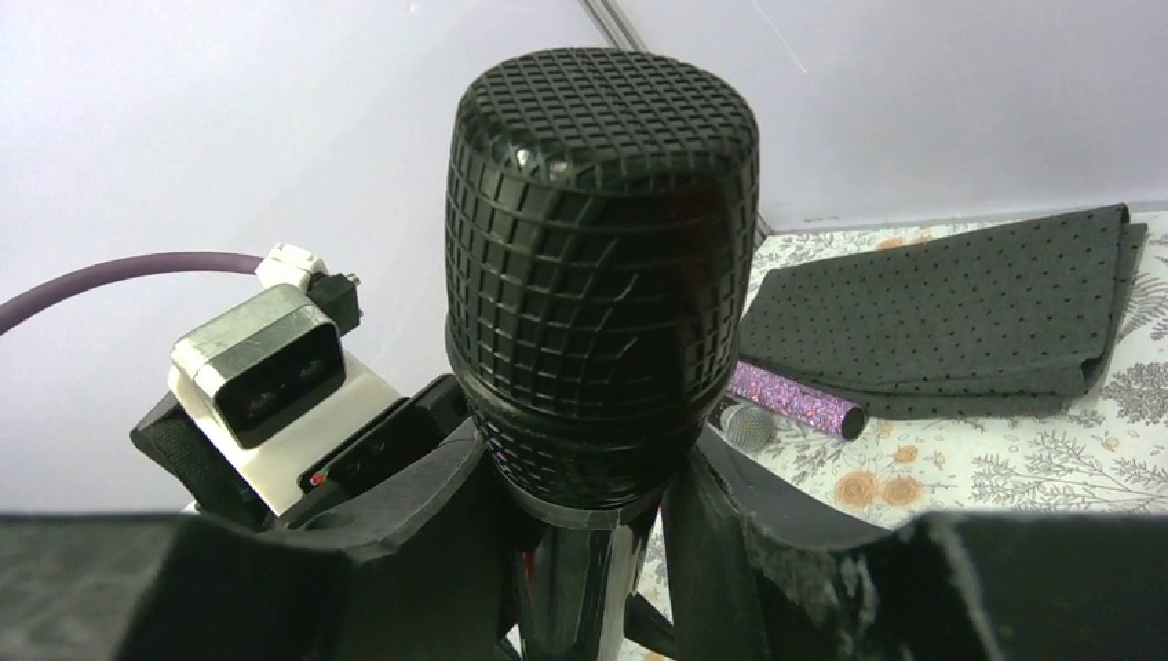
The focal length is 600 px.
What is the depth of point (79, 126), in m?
0.577
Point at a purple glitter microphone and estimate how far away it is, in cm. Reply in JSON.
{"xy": [813, 406], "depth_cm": 60.6}
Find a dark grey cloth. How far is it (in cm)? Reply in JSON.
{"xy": [959, 324], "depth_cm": 58.8}
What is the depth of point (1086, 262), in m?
0.536
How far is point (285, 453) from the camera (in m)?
0.201
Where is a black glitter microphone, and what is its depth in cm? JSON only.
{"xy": [602, 186], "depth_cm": 6.5}
